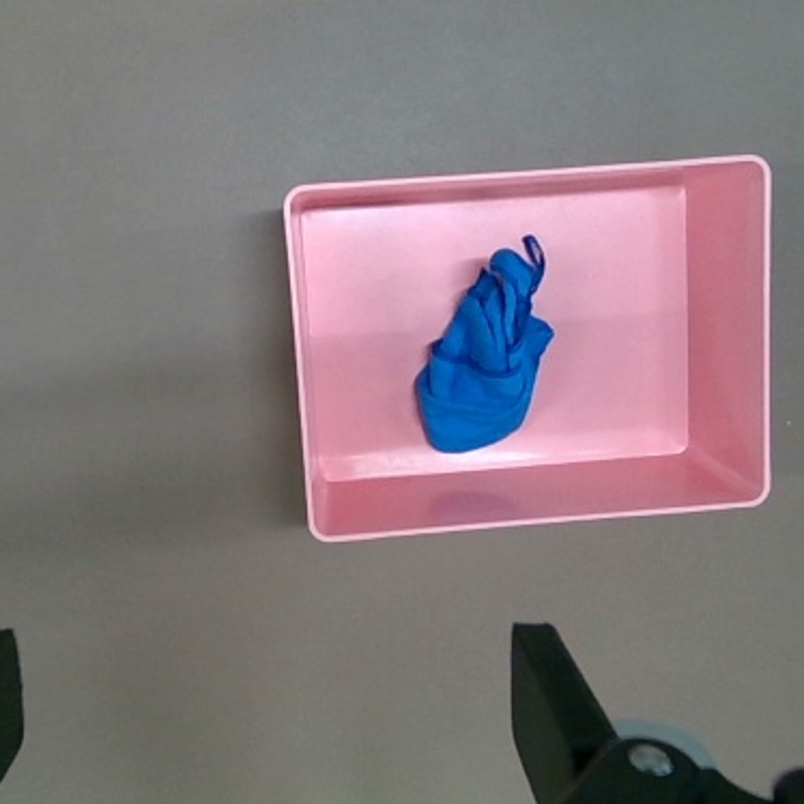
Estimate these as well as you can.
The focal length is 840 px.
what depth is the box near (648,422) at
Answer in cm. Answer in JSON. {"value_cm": 66.2}
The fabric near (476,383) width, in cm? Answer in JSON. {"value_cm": 7.2}
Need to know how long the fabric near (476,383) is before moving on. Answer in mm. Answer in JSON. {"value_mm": 173}
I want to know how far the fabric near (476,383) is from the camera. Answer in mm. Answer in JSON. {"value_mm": 629}
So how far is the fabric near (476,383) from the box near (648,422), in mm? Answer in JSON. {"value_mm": 151}
